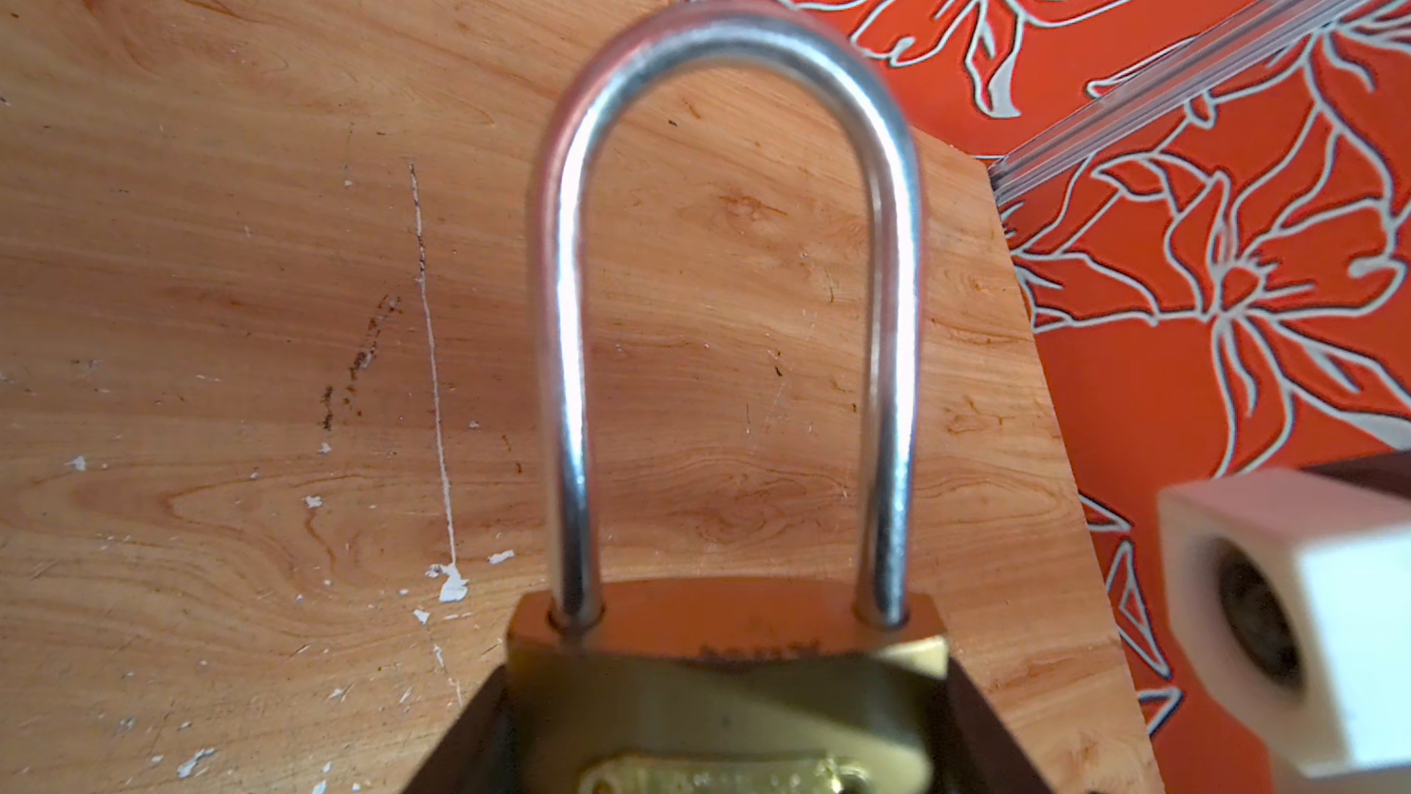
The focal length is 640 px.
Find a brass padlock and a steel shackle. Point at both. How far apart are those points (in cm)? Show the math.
Brass padlock: pixel (719, 710), depth ≈ 7.7 cm
Steel shackle: pixel (744, 32), depth ≈ 6.8 cm
Gap in the image plane ≈ 7.2 cm
Depth gap = 7.7 - 6.8 = 0.9 cm
Total distance = √(gap in the image plane² + depth gap²) = √(7.2² + 0.9²) = 7.3 cm
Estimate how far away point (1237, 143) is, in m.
0.589
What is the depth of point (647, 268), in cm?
36.4
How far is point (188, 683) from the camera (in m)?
0.197
